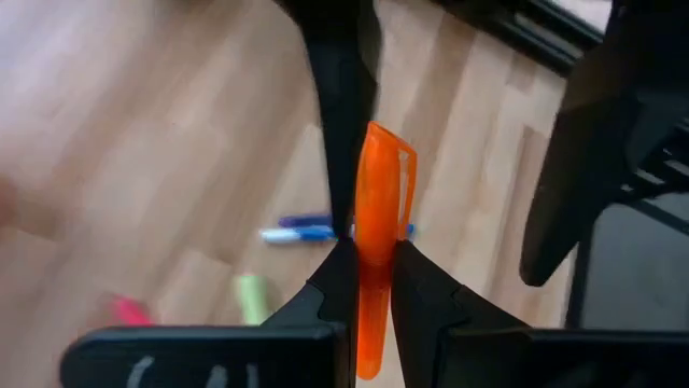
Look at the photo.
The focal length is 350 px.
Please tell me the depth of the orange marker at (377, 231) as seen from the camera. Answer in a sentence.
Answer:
The orange marker at (377, 231) is at a depth of 0.097m.
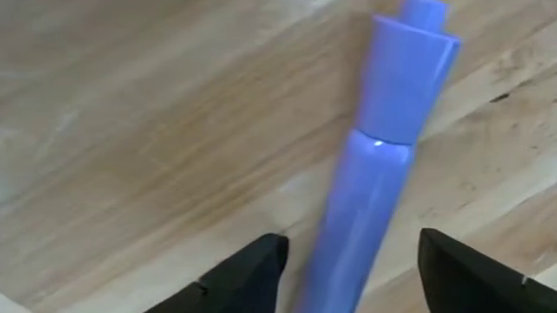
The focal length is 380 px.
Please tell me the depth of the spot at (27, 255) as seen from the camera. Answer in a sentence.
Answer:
The spot at (27, 255) is at a depth of 0.085m.
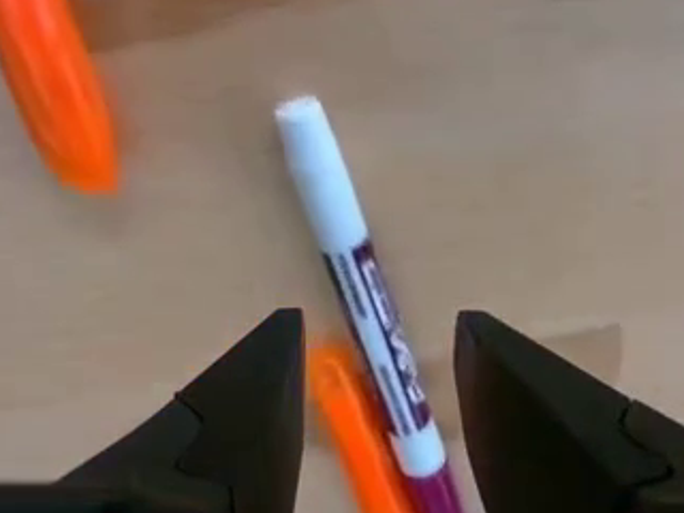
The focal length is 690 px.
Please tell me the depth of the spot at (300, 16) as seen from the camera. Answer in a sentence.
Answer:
The spot at (300, 16) is at a depth of 0.119m.
